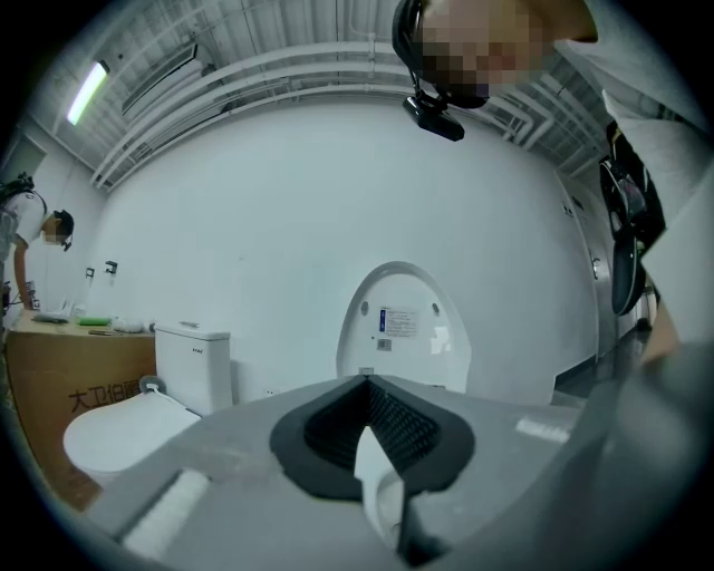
What distance separates point (x=510, y=282) from the camera?
Options: 0.700 m | 1.443 m
0.700 m
What's the depth to point (x=230, y=239)?
Options: 0.347 m | 1.384 m | 0.693 m
0.693 m
quick check: the raised lid @ (x=403, y=329) or point (x=234, y=267) closer to cam?
Options: the raised lid @ (x=403, y=329) | point (x=234, y=267)
the raised lid @ (x=403, y=329)
Distance, the raised lid @ (x=403, y=329) to point (x=234, y=267)?
Options: 0.359 m | 1.691 m | 0.779 m
0.779 m
What is the distance between the camera and point (x=482, y=254)?
Options: 0.426 m | 0.252 m | 0.720 m
0.720 m
How much is the distance from point (x=510, y=282) to point (x=286, y=167)?
Options: 1.370 m | 2.265 m
1.370 m
need distance point (x=482, y=254) to point (x=324, y=202)
Options: 1.389 m | 0.815 m
0.815 m
